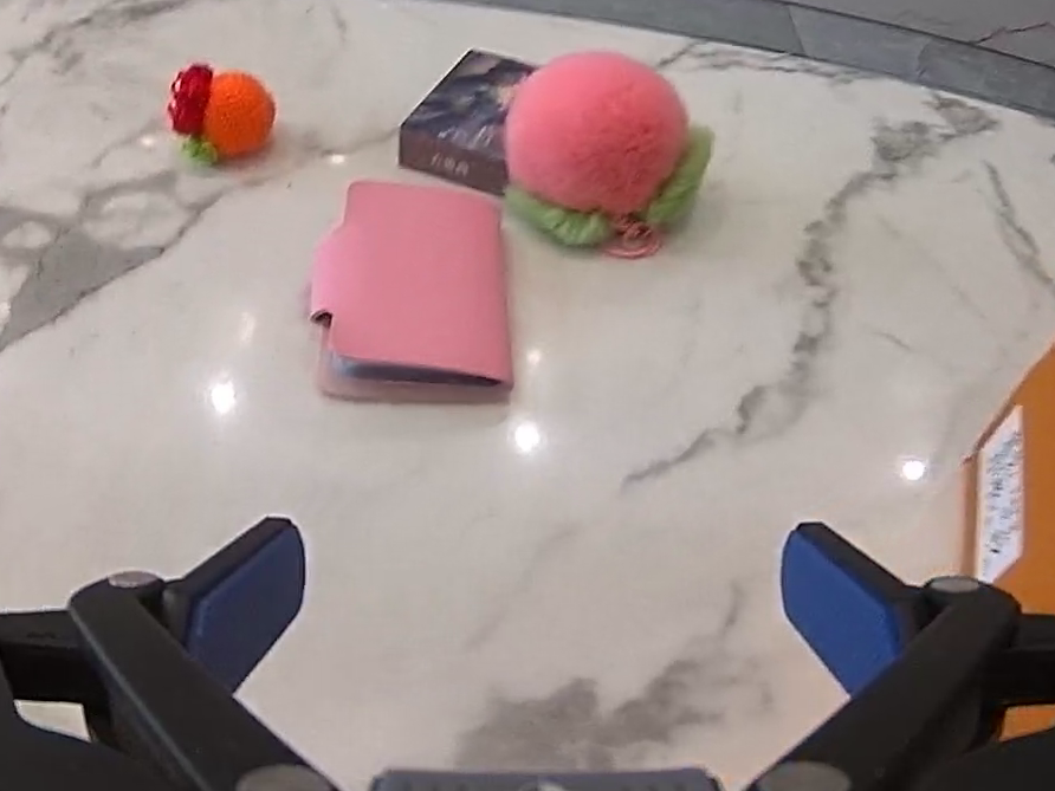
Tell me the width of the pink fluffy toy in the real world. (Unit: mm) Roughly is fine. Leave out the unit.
88
